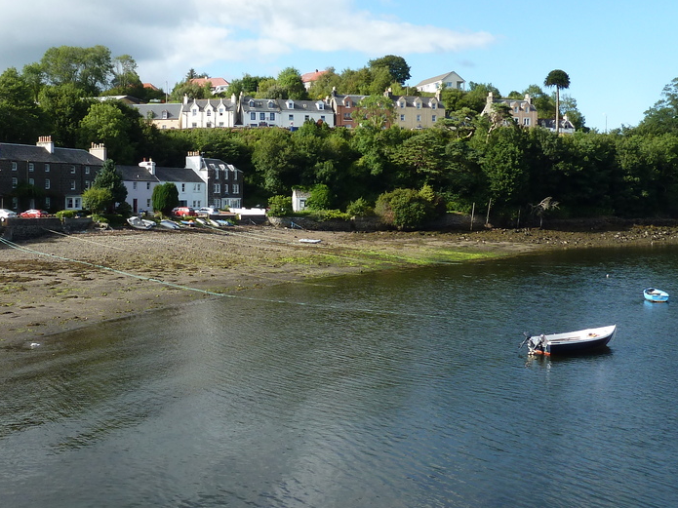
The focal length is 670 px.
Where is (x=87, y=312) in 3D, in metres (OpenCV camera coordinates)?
(-13.35, 3.10, 35.04)

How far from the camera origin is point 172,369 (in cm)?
2703

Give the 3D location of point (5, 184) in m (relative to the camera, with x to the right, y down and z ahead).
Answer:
(-34.92, -7.23, 68.12)

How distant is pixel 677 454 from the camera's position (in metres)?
20.9

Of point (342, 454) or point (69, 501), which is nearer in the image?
point (69, 501)

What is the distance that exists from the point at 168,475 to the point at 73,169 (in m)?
63.1

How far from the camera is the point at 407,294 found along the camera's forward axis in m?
45.8

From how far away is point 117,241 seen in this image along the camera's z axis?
58.7m

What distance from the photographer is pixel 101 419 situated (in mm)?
21402

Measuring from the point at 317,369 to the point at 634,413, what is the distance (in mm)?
11794

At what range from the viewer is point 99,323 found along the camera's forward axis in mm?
33377

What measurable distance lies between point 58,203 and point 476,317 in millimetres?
51862

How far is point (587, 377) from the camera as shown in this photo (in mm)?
28561

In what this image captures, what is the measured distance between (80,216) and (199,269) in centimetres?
2049

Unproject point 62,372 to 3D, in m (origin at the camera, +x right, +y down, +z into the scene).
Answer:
(-10.57, 4.55, 25.33)

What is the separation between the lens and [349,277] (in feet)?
174

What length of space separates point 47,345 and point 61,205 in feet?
158

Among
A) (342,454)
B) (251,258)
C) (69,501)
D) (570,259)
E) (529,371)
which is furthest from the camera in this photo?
(570,259)

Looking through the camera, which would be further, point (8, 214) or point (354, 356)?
point (8, 214)

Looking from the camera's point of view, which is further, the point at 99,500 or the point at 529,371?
the point at 529,371

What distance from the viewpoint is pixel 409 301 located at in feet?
142

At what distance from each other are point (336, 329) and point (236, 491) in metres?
18.0

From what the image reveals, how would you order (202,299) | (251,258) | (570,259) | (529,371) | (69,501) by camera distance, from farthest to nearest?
1. (570,259)
2. (251,258)
3. (202,299)
4. (529,371)
5. (69,501)
